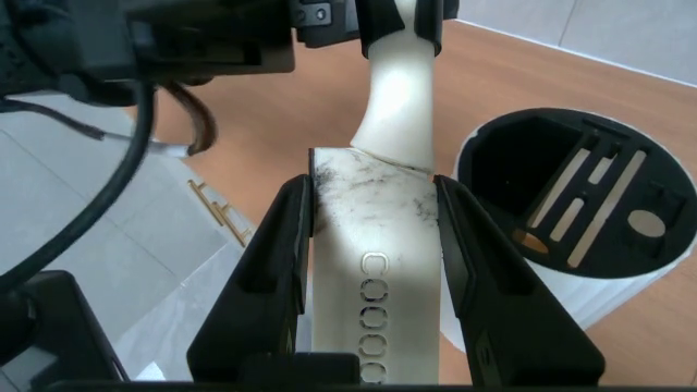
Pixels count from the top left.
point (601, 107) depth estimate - 574 millimetres.
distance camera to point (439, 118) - 590 millimetres.
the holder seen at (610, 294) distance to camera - 210 millimetres.
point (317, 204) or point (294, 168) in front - Point (317, 204).
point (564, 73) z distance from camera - 627 millimetres.
